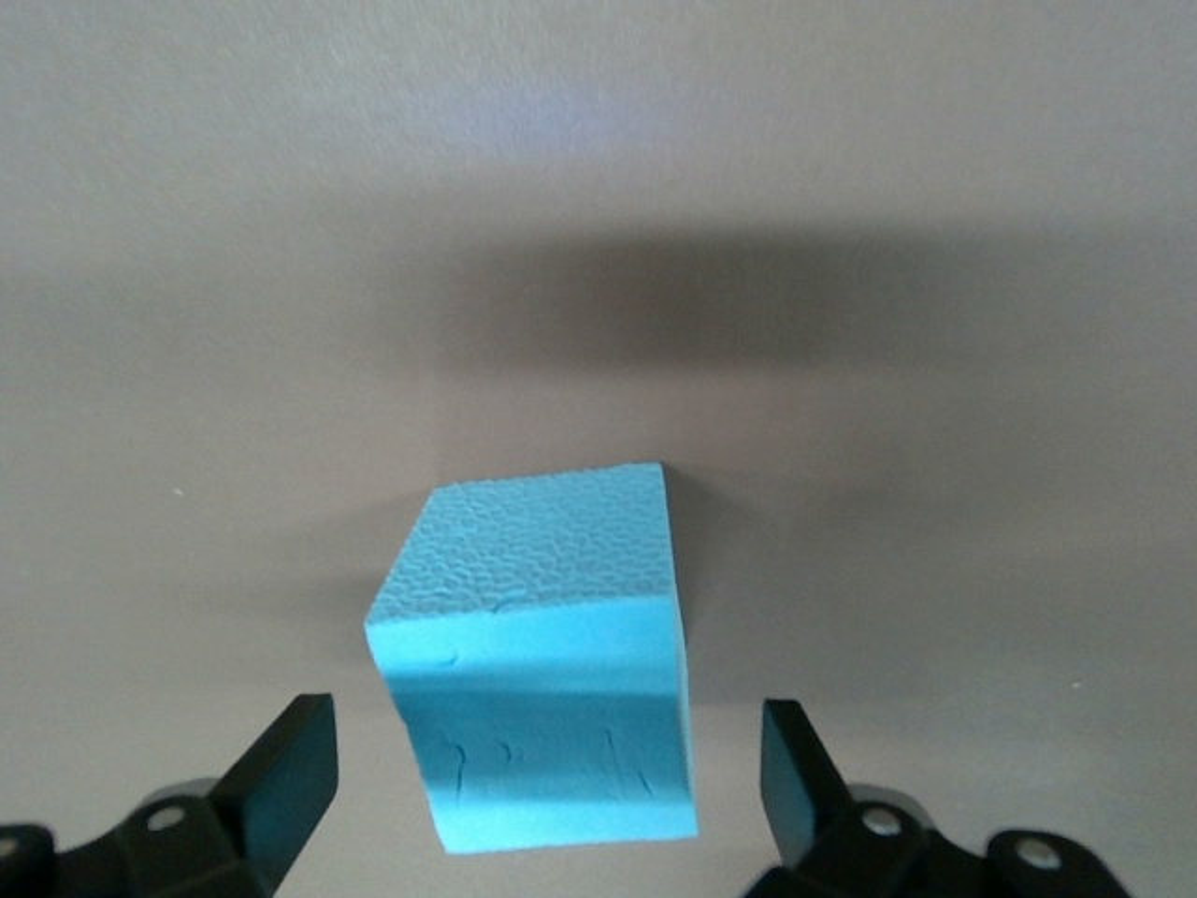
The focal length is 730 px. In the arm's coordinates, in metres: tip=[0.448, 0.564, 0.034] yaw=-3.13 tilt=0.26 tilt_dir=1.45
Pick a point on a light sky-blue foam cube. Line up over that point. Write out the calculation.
Light sky-blue foam cube: pixel (539, 657)
Going straight down, the gripper lands at: (555, 715)
Gap right in the image ≈ -0.001 m
Gap up in the image ≈ 0.028 m
Image right, in the arm's axes = (cos(yaw), sin(yaw)) = (cos(-3.13), sin(-3.13)) = (-1.000, -0.012)
Image up, in the arm's axes = (-sin(yaw), cos(yaw)) = (0.012, -1.000)
Move = gap right × image right + gap up × image up = -0.001 × (-1.000, -0.012) + 0.028 × (0.012, -1.000) = (0.001, -0.028) m
New position = tip + move = (0.448, 0.564) + (0.001, -0.028) = (0.449, 0.536) m
Length of the move = √(0.001² + (-0.028)²) = 0.028 m
Lined up before moving (within 0.02 m)? 0.028 ≥ 0.02, so no
